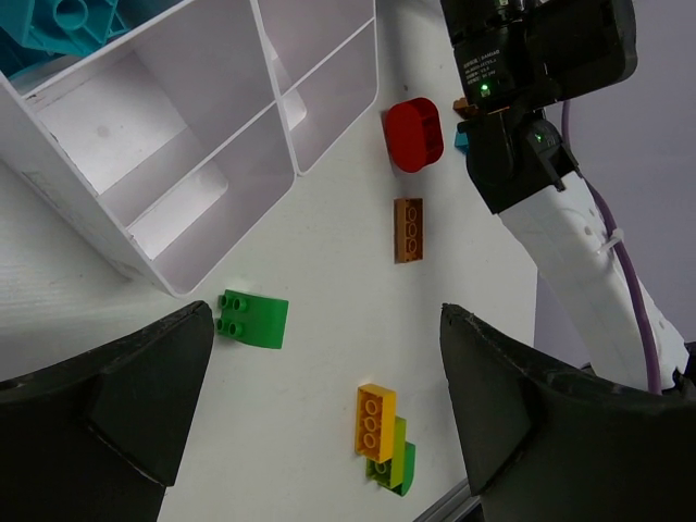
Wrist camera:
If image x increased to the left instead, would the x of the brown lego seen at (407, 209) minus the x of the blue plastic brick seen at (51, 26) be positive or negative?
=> negative
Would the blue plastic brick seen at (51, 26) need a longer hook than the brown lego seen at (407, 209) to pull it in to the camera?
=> no
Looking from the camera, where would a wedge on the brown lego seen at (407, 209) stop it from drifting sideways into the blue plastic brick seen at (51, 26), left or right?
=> left
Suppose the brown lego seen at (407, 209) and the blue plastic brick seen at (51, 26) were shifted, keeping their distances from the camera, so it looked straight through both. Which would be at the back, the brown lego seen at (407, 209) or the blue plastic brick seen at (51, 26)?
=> the brown lego
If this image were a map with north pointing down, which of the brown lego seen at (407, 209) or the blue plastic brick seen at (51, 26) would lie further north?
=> the brown lego
